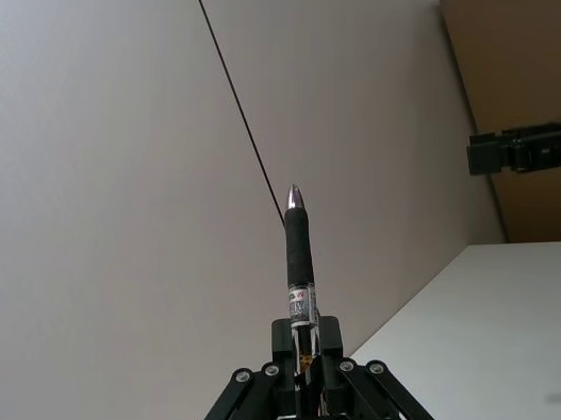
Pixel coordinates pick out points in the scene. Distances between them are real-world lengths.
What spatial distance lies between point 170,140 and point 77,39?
0.460 feet

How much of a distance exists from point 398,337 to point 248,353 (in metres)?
0.233

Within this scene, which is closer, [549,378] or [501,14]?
[549,378]

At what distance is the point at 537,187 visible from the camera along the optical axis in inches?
33.24

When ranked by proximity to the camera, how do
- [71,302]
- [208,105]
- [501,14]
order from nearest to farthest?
1. [71,302]
2. [208,105]
3. [501,14]

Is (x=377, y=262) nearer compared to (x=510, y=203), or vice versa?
(x=377, y=262)

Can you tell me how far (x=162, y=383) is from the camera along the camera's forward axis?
447mm

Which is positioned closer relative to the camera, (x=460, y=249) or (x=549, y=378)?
(x=549, y=378)

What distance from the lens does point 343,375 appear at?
0.150 m

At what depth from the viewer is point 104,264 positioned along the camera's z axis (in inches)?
16.73

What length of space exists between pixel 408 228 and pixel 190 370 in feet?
1.448

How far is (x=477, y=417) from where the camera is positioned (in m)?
0.431

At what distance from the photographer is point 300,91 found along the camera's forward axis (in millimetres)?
613

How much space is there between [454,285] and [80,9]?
2.205 ft

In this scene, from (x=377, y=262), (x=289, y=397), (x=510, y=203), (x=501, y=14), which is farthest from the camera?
(x=510, y=203)

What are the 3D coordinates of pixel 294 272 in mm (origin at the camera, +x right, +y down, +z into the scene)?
(6, 26, 178)

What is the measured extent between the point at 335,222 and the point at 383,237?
0.362ft

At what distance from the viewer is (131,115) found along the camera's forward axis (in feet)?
1.500

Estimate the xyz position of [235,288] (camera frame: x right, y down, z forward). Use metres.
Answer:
(-0.054, 0.095, 0.512)

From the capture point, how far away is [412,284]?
72.3 centimetres

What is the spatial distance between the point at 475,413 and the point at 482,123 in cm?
62.5

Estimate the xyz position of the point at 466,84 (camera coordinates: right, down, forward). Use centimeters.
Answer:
(39.2, -26.4, 86.1)

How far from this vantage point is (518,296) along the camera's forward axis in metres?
0.630
